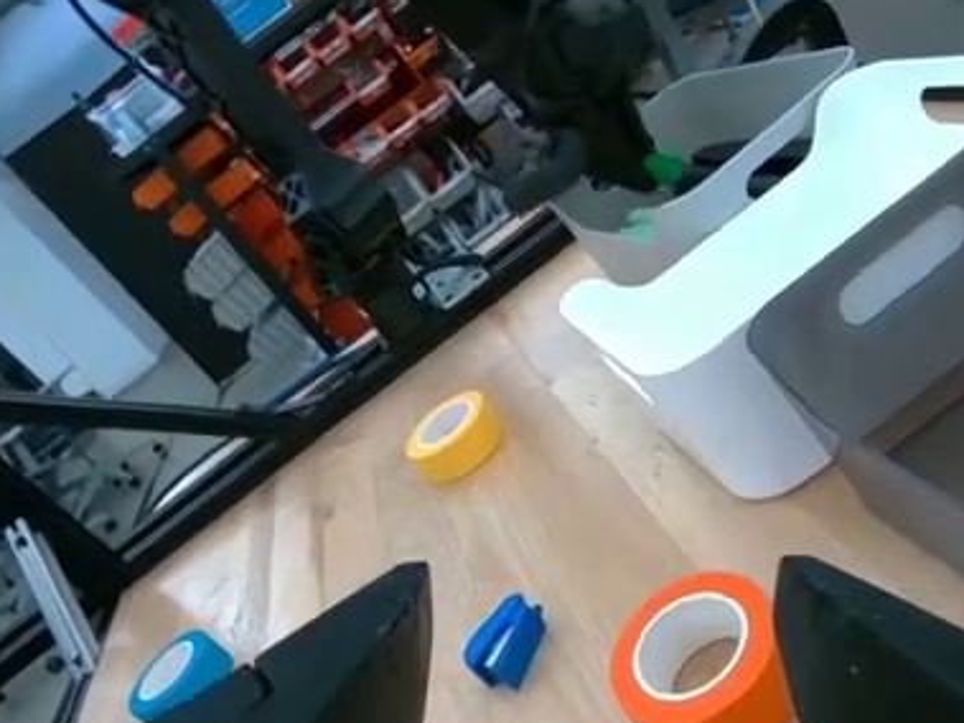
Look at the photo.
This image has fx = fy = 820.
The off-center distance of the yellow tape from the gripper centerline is 53 mm left.
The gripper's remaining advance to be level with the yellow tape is 383 mm.
